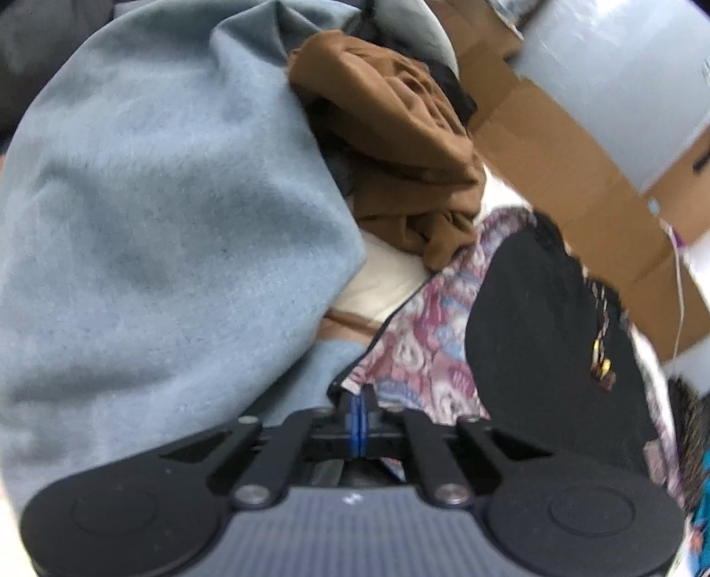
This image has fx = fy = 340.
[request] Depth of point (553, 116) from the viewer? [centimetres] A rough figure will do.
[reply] 56 cm
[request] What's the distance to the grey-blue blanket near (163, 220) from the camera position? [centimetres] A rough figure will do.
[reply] 14 cm
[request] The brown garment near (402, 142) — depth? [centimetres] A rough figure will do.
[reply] 19 cm
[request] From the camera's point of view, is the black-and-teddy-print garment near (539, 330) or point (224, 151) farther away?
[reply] the black-and-teddy-print garment near (539, 330)
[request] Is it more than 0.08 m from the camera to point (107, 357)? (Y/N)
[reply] Y
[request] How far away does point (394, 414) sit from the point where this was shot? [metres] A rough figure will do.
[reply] 0.10 m
